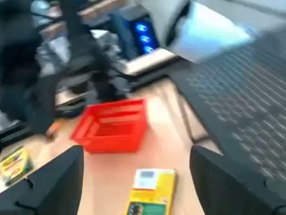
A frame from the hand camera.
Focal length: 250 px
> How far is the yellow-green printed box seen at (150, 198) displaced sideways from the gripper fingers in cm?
right: 4.2 cm
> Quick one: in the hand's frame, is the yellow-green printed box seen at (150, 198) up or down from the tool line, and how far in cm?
down: 20.8 cm
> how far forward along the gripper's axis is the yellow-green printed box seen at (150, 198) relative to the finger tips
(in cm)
approximately 23.1 cm
